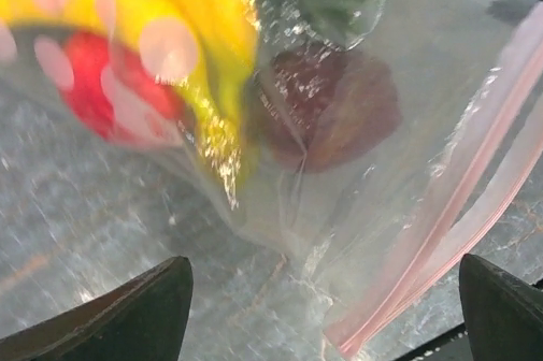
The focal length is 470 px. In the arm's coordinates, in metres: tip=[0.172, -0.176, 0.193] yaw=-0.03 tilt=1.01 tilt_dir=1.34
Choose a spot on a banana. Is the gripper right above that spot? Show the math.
Banana: at (58, 2)
Where the gripper would land: (243, 259)
Gap right in the image ≈ -0.102 m
Gap up in the image ≈ 0.123 m
Image right, in the arm's axes = (cos(yaw), sin(yaw)) = (cos(-0.03), sin(-0.03)) = (1.000, -0.030)
Image up, in the arm's axes = (-sin(yaw), cos(yaw)) = (0.030, 1.000)
Move = gap right × image right + gap up × image up = -0.102 × (1.000, -0.030) + 0.123 × (0.030, 1.000) = (-0.098, 0.126) m
Target = tip + move = (0.172, -0.176) + (-0.098, 0.126) = (0.074, -0.050) m
Length of the move = √((-0.098)² + 0.126²) = 0.160 m
Lined up (within 0.02 m)? 0.160 ≥ 0.02, so no
